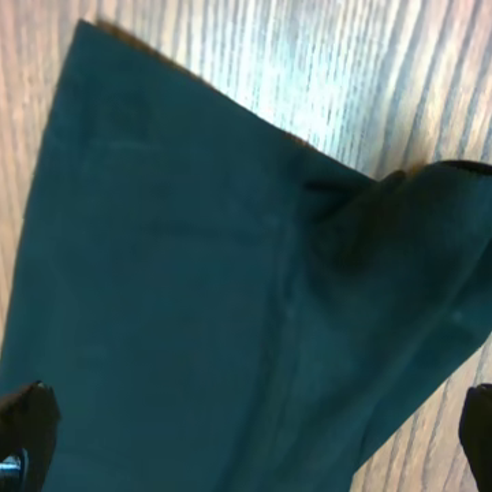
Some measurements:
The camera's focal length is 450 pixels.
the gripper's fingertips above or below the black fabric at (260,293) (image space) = Below.
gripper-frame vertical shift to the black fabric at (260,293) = Down: 2 in.
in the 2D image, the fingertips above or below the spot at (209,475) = Above.
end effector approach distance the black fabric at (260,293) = 5 in.
